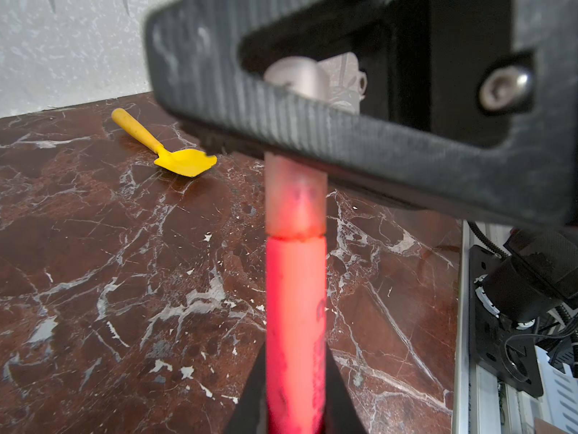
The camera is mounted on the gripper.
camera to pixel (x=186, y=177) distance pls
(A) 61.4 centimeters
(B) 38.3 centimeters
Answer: B
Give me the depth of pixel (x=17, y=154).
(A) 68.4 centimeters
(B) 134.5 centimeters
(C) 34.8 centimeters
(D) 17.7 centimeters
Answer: C
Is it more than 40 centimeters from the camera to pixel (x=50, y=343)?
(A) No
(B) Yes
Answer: A
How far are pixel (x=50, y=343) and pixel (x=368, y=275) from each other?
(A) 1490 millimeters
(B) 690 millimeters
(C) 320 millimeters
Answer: C
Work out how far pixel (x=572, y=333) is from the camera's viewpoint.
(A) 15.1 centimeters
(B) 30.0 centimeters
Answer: B
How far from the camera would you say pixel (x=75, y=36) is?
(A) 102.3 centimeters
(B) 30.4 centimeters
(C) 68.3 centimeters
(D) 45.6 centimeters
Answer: D
